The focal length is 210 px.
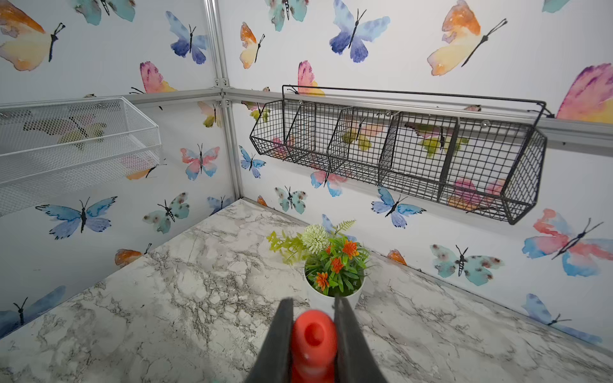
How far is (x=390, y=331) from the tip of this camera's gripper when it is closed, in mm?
466

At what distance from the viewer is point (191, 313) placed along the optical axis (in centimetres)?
48.2

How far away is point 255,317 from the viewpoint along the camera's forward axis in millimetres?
477

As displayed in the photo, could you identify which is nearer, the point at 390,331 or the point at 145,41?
the point at 390,331

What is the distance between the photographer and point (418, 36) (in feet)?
1.40

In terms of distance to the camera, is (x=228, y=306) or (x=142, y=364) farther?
(x=228, y=306)

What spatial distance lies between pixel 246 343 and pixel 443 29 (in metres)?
0.69

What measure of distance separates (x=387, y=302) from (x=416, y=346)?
97 mm

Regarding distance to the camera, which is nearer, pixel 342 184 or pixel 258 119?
pixel 342 184

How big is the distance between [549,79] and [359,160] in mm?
355

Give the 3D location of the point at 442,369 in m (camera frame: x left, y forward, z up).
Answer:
(-0.252, 0.403, -0.315)

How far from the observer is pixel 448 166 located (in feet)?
1.22

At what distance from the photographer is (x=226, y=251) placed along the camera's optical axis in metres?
0.64

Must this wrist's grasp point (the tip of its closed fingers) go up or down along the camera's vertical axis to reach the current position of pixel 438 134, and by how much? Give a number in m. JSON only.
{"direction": "up", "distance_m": 0.162}

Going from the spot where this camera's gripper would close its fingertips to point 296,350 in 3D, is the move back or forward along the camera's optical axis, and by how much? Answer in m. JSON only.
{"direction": "back", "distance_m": 0.023}

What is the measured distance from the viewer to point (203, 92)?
69.9 centimetres

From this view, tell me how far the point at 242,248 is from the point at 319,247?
315 millimetres

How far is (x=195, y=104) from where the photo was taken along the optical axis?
2.333 feet

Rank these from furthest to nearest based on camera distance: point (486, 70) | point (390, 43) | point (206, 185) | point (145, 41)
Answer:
1. point (206, 185)
2. point (145, 41)
3. point (390, 43)
4. point (486, 70)

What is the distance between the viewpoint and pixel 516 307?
0.52m

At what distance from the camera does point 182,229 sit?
78.5 cm

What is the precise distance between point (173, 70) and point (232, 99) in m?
0.18

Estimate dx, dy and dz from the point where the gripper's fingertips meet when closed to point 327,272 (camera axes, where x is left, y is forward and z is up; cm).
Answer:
(-3.5, 31.0, -9.3)

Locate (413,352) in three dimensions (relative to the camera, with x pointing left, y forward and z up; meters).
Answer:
(-0.209, 0.427, -0.301)

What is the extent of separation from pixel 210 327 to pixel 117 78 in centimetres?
60.6

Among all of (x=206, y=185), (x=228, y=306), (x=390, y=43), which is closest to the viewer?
(x=390, y=43)

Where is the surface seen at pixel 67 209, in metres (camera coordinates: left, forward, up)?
(0.583, 0.519, -0.044)
